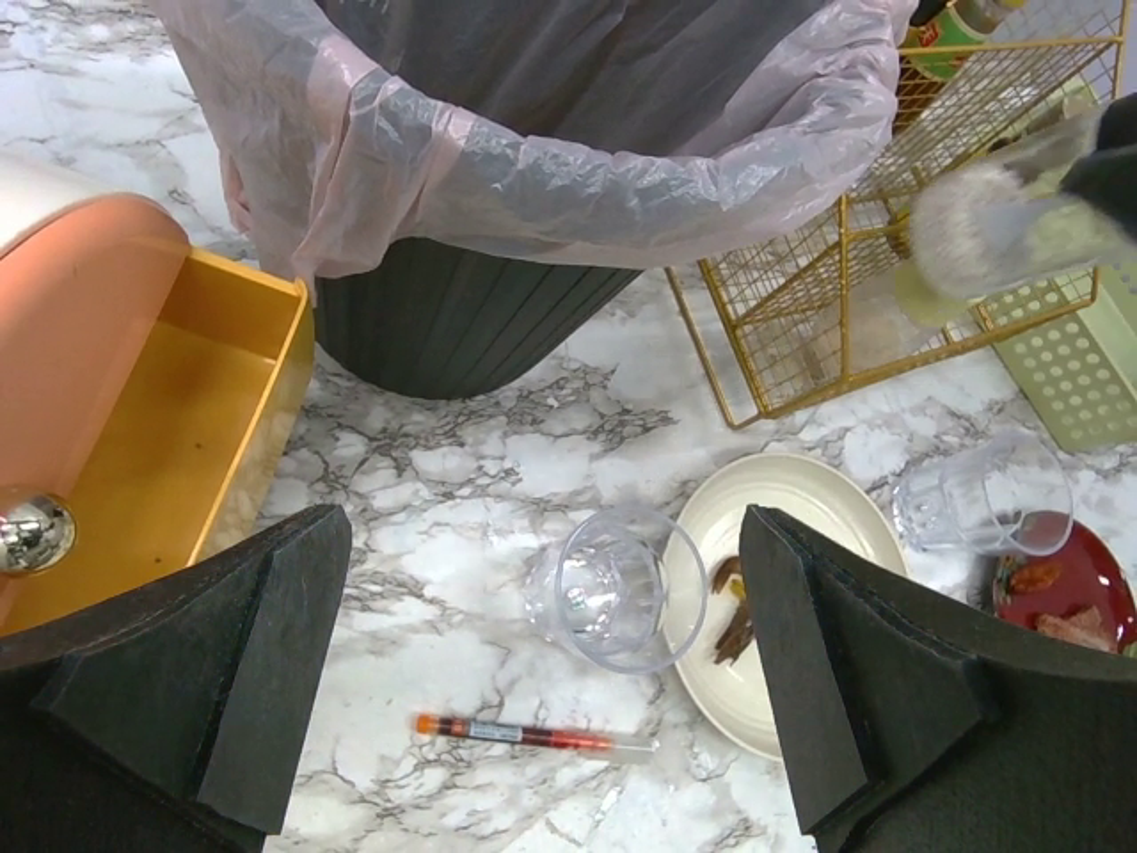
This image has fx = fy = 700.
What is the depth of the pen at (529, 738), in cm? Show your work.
True size ≈ 14.6 cm
Edges: (414, 726), (653, 752)
Size in the image = √((653 − 414)² + (752 − 726)²) = 240 px
Distance = focal length × true size ÷ size in the image = 700 × 14.6 ÷ 240 = 42.6 cm
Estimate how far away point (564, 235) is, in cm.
19.3
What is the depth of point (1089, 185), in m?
0.27
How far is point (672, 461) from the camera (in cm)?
48.2
